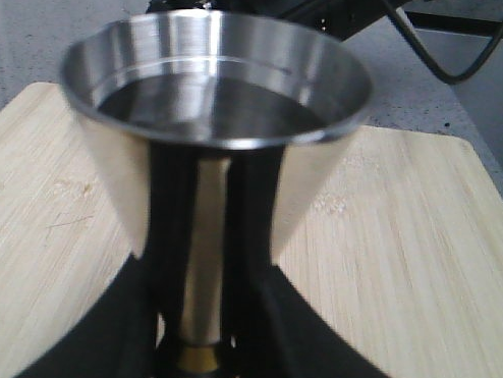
sideways and up-down fingertip shift to the steel jigger	right: 0.4 centimetres and up: 4.0 centimetres
the wooden board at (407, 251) ahead of fingertips along the gripper's axis	9.2 centimetres
left or right from the fingertips to the wooden board	right
the steel jigger depth value	9.9 centimetres
